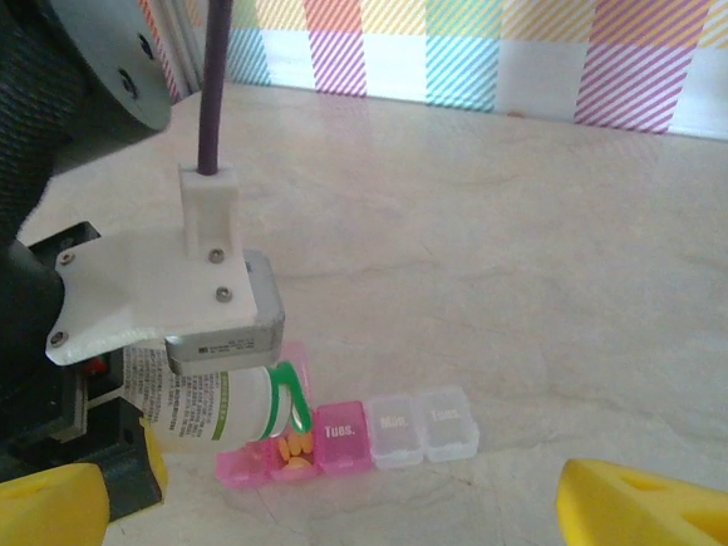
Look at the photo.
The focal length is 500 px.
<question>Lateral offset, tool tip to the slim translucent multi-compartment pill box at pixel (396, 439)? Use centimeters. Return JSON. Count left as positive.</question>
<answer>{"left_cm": -4.1}</answer>
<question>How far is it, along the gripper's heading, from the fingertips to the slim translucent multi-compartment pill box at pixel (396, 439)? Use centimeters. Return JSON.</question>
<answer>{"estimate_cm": 14.9}</answer>
